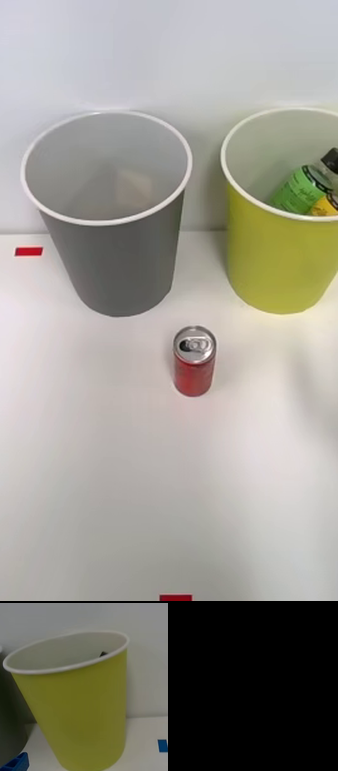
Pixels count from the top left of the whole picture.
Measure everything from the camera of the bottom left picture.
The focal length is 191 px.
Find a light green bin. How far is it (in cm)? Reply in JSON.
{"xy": [79, 705], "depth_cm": 26.9}
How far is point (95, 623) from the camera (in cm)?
38.2
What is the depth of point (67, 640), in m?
0.392
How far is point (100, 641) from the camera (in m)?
0.376
